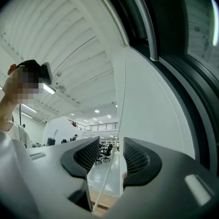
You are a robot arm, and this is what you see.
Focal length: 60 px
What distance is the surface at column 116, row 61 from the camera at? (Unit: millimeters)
About 494 mm from the camera.
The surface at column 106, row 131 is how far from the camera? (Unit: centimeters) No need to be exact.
Looks like 556 cm.
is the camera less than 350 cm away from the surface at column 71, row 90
Yes
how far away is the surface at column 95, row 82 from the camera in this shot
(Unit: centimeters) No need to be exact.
Its depth is about 156 cm.
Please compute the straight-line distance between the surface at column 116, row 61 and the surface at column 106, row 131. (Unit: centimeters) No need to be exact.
It's about 559 cm.
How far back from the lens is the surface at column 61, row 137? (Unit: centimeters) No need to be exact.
Somewhere near 401 cm.
